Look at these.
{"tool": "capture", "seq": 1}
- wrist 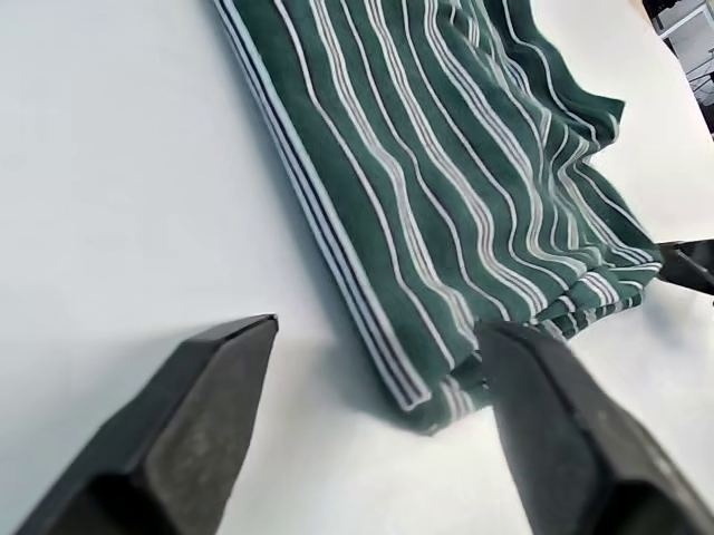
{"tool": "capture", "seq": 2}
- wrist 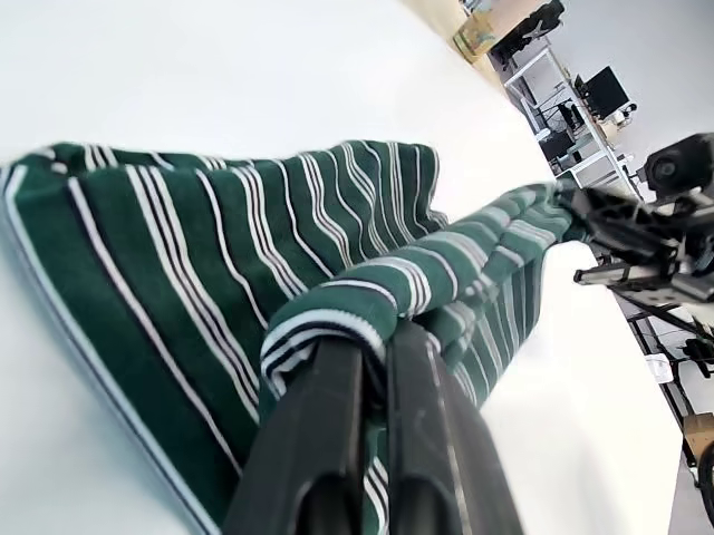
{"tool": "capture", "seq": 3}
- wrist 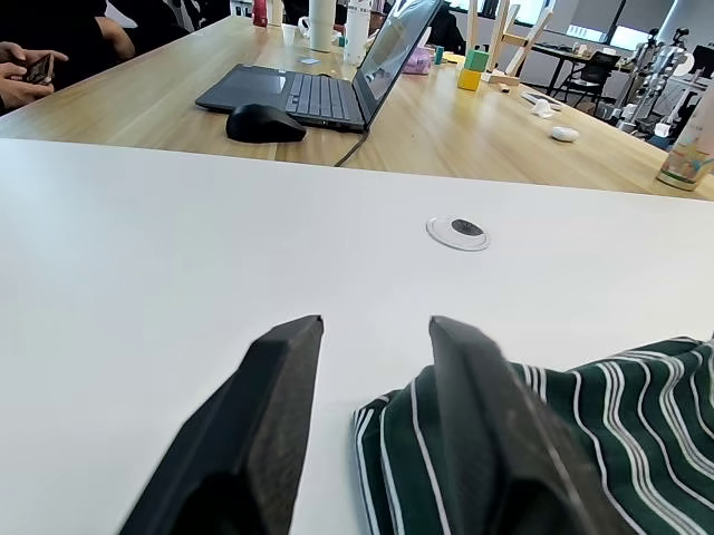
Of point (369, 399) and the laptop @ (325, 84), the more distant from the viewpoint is the laptop @ (325, 84).
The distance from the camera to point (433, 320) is 3.8 inches.
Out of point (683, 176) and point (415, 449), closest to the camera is point (415, 449).
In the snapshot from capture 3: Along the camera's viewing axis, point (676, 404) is 7.3 inches out.
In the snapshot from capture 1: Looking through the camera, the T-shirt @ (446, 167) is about 6.4 inches away.
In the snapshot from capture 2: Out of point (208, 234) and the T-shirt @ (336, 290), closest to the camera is the T-shirt @ (336, 290).
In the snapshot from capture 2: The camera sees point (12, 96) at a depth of 4.8 inches.
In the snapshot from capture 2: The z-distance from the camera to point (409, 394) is 2.5 inches.
